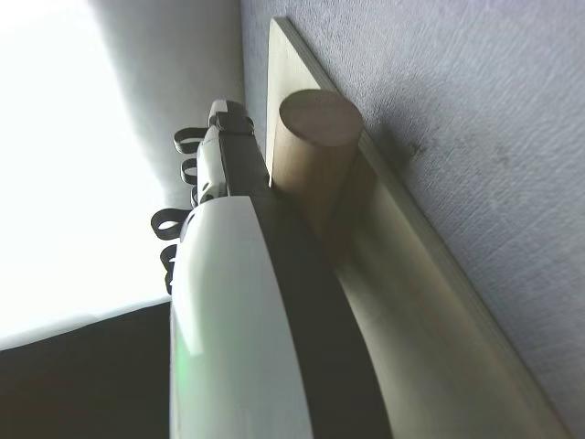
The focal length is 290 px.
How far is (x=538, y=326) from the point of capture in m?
0.063

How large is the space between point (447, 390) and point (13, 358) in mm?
608

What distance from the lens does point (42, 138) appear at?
0.258m

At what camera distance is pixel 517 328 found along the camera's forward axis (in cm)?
6.9

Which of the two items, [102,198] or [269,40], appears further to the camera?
[102,198]

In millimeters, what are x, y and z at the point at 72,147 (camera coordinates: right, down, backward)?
(-229, -95, -276)

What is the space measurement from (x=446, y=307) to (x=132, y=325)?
53.3 centimetres

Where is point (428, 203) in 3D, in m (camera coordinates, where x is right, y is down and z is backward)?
(0.038, -0.012, -0.087)

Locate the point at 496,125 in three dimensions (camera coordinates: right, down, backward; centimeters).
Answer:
(4.2, -2.6, -6.1)

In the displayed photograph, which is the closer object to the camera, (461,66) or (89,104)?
(461,66)

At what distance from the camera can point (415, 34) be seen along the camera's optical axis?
7.5 centimetres

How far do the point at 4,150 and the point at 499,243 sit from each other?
0.385 m

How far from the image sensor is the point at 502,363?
0.236 ft

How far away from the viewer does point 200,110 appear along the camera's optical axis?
292 mm

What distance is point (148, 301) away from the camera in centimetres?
50.6

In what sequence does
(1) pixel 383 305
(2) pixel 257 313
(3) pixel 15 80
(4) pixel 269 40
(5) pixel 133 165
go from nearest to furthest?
1. (2) pixel 257 313
2. (1) pixel 383 305
3. (4) pixel 269 40
4. (3) pixel 15 80
5. (5) pixel 133 165

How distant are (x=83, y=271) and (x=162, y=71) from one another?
304 millimetres

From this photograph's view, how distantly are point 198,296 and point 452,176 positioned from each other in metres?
0.070

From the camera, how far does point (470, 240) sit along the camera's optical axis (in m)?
0.076

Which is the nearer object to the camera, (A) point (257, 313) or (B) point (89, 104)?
(A) point (257, 313)

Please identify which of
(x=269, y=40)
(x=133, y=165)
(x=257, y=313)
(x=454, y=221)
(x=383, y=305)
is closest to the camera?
(x=257, y=313)

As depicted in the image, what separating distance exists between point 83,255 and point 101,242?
0.032 meters

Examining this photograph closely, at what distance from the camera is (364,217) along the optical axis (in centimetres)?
11.7
